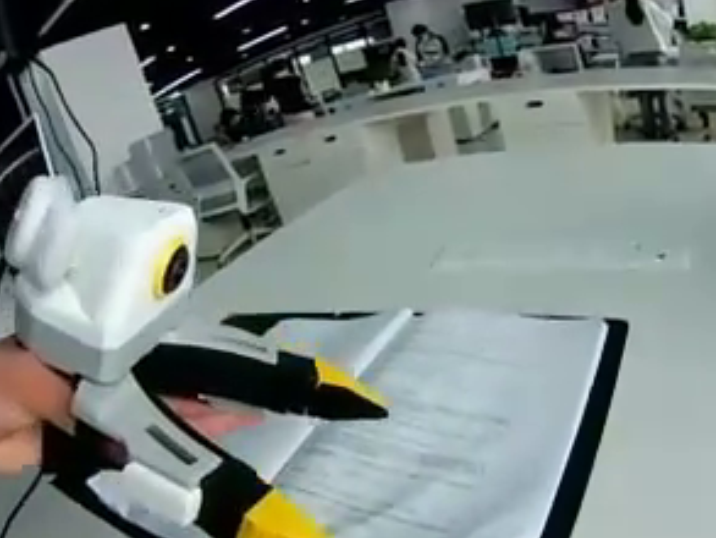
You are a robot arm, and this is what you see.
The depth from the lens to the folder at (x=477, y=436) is 309 millimeters.
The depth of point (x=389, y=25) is 5644 millimeters.
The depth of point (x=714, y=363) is 307 millimeters.
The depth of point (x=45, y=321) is 179 millimeters.
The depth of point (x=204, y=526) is 172 millimeters.
